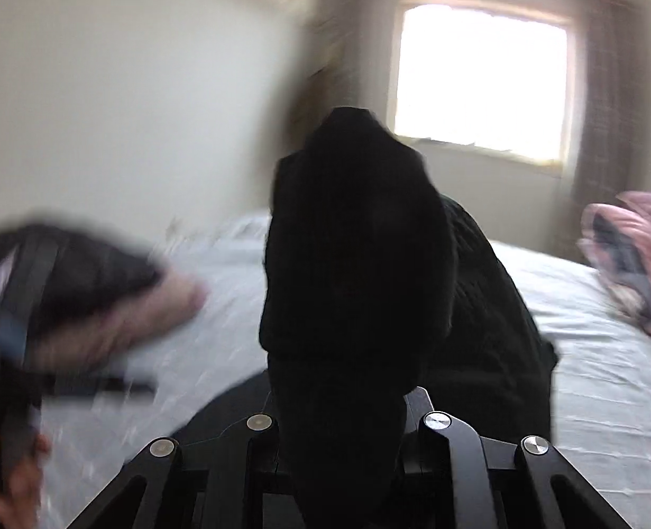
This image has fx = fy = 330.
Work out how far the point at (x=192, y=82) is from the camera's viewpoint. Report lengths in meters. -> 1.384 m
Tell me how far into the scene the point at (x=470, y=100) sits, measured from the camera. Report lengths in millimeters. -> 2103 mm
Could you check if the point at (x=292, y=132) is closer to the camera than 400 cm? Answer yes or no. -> yes
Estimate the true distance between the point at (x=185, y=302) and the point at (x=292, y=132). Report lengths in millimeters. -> 2009 mm
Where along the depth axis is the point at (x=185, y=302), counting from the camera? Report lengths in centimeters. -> 52.5 cm
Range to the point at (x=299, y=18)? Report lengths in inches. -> 73.3 in
